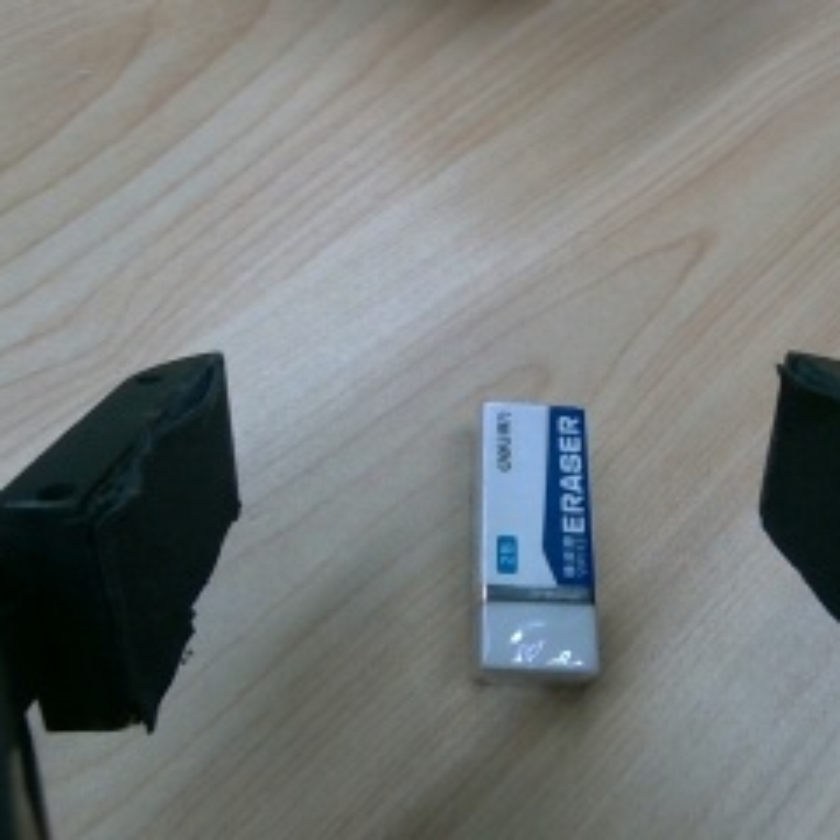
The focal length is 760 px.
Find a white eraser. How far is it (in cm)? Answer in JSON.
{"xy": [537, 544], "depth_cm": 11.4}
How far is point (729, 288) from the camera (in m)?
0.153
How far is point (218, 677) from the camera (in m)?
0.114
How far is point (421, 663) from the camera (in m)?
0.117
